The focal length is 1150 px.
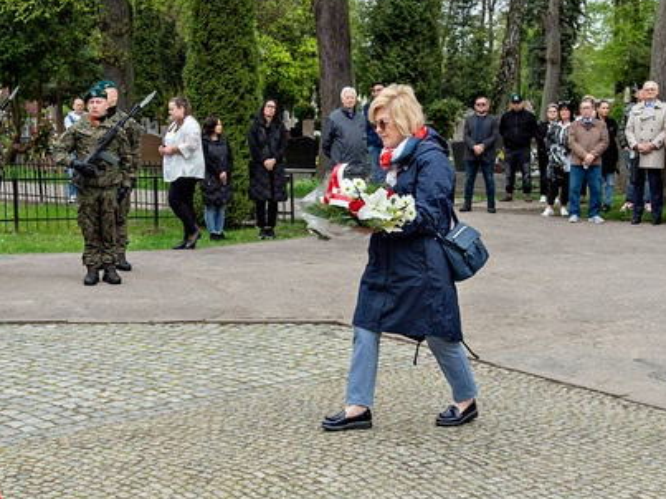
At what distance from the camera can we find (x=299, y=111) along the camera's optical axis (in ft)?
168

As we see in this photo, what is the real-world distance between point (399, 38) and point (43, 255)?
29116 millimetres

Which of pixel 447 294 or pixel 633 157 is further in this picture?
pixel 633 157

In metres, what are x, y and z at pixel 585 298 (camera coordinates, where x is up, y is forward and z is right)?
(-0.45, 10.82, 2.33)

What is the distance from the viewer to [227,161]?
51.1 feet

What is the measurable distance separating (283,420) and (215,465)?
3.19 ft

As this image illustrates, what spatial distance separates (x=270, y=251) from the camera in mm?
14348

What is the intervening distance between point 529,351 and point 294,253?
5.87 metres

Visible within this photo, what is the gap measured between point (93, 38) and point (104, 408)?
3290 cm

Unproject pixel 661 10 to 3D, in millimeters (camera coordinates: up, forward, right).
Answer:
(3824, 18912, 5254)

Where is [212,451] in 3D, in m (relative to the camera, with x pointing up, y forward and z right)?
(-1.06, 5.99, -0.63)

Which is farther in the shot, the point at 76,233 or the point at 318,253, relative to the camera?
the point at 76,233

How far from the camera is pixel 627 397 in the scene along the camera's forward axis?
7351 mm

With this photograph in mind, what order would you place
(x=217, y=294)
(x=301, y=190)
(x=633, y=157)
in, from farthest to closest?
(x=301, y=190), (x=633, y=157), (x=217, y=294)

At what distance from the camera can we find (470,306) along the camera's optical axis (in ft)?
34.2

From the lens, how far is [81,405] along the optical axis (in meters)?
6.95

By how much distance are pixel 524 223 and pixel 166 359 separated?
970 centimetres

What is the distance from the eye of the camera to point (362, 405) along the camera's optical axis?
6486mm

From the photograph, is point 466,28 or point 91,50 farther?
point 466,28

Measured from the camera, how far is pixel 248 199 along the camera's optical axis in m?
17.1

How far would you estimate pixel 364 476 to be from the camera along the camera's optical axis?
5.62 m

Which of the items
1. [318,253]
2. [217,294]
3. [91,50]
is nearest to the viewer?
[217,294]

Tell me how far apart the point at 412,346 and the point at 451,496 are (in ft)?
11.9
